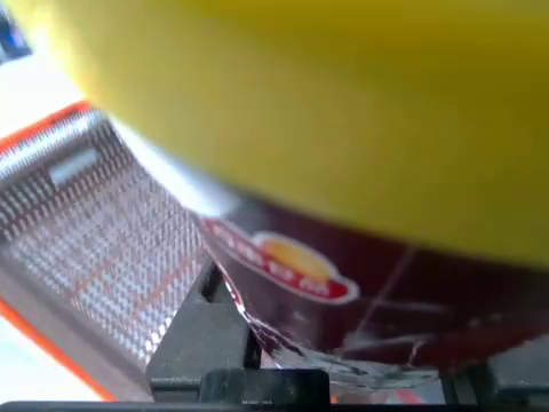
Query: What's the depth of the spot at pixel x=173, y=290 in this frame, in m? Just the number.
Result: 0.503
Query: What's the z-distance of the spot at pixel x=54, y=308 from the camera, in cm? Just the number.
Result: 47.3
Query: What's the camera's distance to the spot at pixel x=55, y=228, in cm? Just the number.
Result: 57.0
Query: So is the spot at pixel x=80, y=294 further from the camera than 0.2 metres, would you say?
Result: yes
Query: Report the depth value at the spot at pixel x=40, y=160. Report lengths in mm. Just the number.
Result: 569
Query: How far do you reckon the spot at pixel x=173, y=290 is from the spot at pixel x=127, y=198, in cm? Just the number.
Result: 17.7
